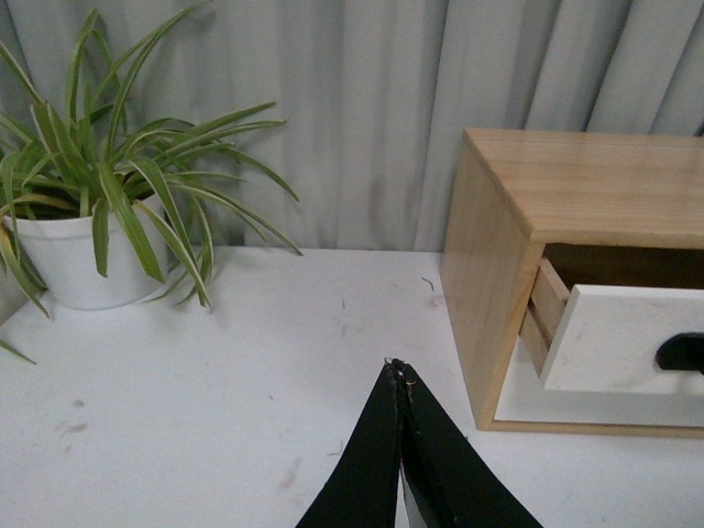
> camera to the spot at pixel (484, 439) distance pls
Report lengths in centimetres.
39.6 cm.
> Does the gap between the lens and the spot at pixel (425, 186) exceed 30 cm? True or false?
True.
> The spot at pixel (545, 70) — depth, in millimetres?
504 mm.
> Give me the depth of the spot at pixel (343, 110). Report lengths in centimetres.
55.5 cm.
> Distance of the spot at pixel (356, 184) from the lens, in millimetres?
617 mm.
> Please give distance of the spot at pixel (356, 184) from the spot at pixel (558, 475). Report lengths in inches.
16.6 in.
